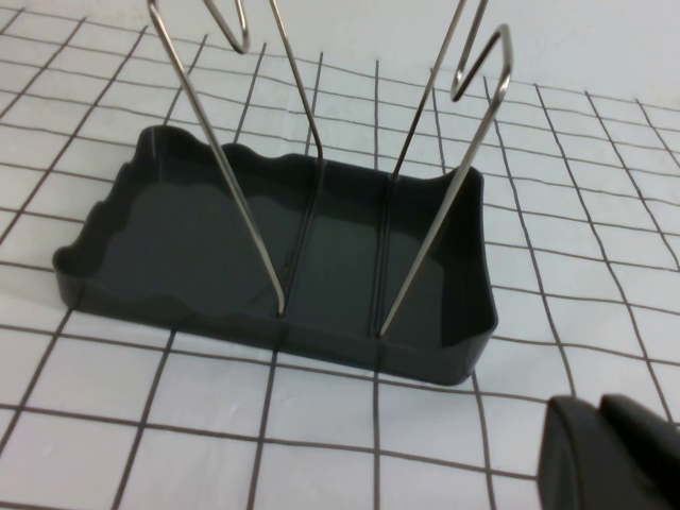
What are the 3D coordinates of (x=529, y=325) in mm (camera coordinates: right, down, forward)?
(109, 33, 368)

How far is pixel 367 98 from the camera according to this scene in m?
0.529

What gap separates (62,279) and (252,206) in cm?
12.6

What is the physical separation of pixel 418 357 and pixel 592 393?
10.0cm

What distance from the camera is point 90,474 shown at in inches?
10.26

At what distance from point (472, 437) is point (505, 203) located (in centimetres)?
20.2

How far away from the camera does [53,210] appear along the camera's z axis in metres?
0.369

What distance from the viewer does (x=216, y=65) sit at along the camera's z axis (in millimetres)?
525

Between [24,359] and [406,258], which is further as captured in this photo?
[406,258]

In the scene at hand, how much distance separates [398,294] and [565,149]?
24.8 centimetres

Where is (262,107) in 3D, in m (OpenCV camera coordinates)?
(-0.057, -0.122, 0.490)

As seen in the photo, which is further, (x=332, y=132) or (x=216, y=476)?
(x=332, y=132)

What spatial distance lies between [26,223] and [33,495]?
6.43 inches

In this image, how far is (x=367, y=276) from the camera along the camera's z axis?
371 mm

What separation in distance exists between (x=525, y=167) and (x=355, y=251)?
7.25 inches

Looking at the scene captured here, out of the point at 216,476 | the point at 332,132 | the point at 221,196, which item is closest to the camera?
the point at 216,476

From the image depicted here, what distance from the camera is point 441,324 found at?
1.156ft

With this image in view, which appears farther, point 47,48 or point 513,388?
point 47,48

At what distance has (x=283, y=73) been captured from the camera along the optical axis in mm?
533

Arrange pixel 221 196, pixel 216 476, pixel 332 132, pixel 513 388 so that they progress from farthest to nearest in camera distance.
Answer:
pixel 332 132 → pixel 221 196 → pixel 513 388 → pixel 216 476

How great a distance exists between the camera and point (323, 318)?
0.342 metres

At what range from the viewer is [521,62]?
0.591 metres

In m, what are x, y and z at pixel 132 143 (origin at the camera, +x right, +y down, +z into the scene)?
(-0.137, -0.082, 0.430)
